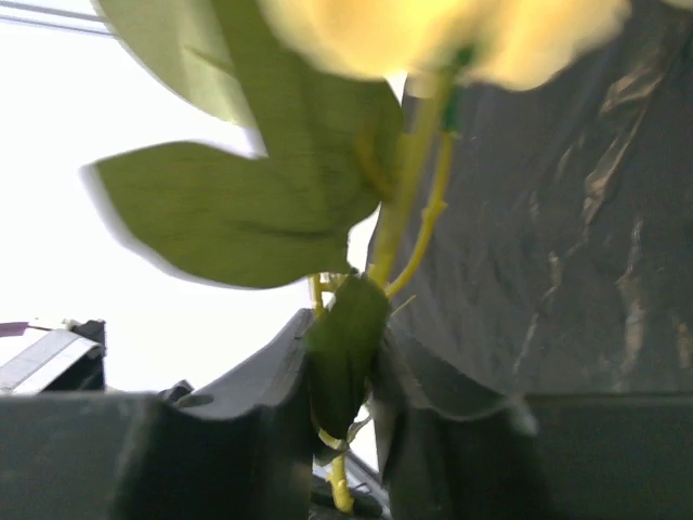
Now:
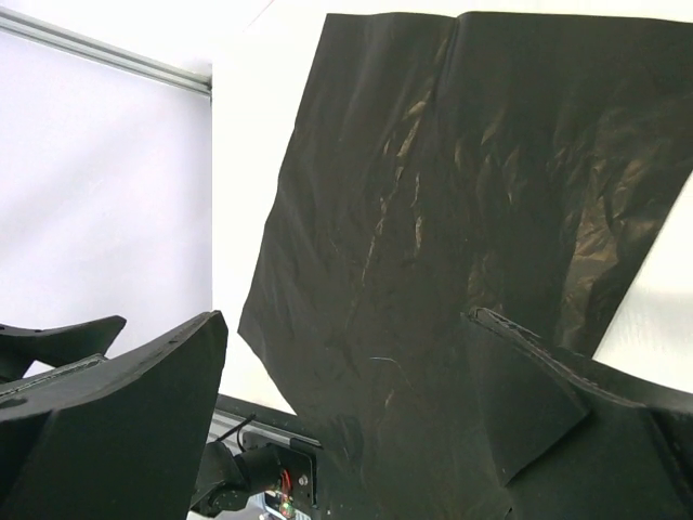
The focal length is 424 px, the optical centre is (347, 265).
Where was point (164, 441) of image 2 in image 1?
on the gripper
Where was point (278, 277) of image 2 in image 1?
hidden
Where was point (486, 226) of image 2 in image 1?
out of view
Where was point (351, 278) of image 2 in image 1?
[497, 364]
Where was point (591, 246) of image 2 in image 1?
out of view
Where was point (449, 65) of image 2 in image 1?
out of view
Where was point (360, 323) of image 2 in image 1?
hidden
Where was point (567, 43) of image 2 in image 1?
out of view
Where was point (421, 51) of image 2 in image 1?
out of view
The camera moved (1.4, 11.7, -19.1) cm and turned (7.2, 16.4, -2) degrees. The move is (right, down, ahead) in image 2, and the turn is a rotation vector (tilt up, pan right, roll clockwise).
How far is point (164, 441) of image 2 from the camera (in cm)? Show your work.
Same point in image 1: it moves with the camera, so can't triangulate
Depth ≈ 9.8 cm
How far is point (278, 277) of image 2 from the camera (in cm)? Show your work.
Same point in image 1: hidden, so can't triangulate
Depth ≈ 69.0 cm
